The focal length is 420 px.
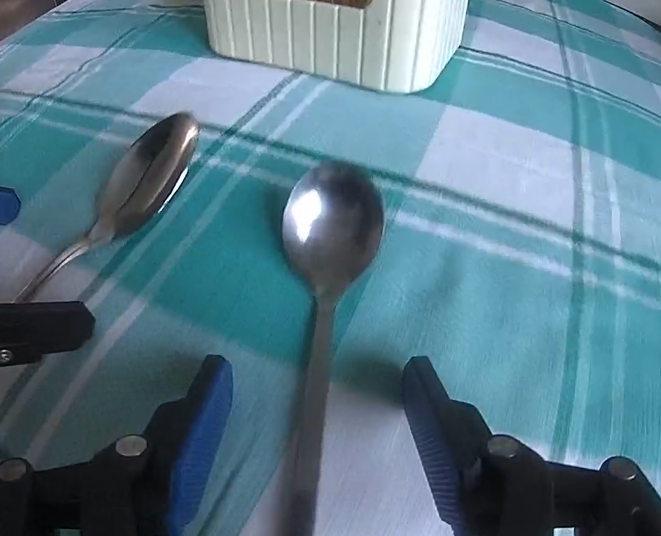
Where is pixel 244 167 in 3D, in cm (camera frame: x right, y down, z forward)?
(-3.9, -4.5, 18.4)

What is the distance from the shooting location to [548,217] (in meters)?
0.171

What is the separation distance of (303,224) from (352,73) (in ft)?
0.410

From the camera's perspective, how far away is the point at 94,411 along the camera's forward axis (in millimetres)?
115

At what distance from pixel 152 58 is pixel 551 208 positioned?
0.275m

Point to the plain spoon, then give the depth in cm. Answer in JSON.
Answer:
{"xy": [330, 217], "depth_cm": 14.8}

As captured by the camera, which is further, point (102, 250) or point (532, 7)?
point (532, 7)

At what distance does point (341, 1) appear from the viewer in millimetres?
193

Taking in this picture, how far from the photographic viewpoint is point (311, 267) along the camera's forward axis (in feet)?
0.479

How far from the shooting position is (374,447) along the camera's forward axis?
0.375ft

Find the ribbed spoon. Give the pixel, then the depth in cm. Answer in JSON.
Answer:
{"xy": [150, 176], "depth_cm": 16.0}

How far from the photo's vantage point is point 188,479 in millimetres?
75

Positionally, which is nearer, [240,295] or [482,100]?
[240,295]

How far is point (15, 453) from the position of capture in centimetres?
10.1

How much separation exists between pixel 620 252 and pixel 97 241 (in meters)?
0.228

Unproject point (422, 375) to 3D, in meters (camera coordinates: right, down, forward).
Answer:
(0.024, 0.028, 0.107)

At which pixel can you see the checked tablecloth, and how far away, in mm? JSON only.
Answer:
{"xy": [563, 259], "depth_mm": 156}

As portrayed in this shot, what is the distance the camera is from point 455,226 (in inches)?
6.50

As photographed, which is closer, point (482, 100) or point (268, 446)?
point (268, 446)

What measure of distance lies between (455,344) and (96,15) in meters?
0.463
